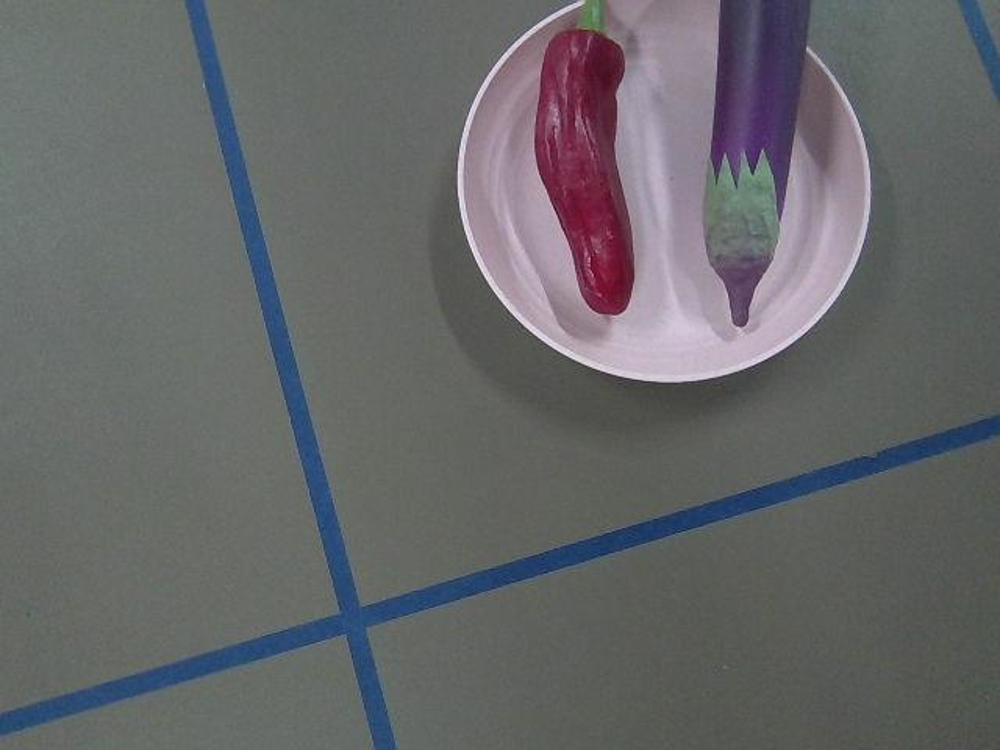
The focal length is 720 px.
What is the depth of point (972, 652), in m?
0.349
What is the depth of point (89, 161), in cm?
38.2
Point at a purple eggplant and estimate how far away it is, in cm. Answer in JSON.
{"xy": [758, 94], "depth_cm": 32.9}
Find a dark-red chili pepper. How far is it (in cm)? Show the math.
Position in the image: (582, 164)
Opposite edges: (537, 161), (616, 157)
Size in the image = √((616 − 537)² + (161 − 157)²) = 79 px
Actual size ≈ 3.8 cm
Depth = focal length × actual size / size in the image = 720 × 3.8 / 79 = 34.6 cm
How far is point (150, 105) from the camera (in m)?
0.386
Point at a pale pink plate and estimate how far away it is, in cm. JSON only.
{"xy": [672, 205], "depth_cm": 37.0}
